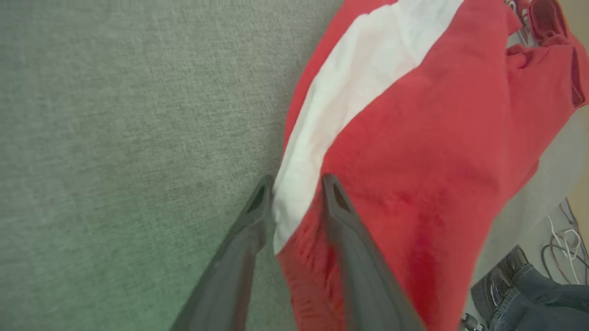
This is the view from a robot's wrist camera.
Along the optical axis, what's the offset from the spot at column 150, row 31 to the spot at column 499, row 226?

~9.2 cm.

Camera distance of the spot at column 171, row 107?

~9.7 cm.

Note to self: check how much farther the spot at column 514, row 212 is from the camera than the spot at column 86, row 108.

~11.8 cm.

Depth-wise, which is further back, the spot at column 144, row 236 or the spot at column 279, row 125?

The spot at column 279, row 125.

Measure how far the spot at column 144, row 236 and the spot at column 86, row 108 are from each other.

~5.6 cm.

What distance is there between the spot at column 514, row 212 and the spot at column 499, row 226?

~3.2 cm.

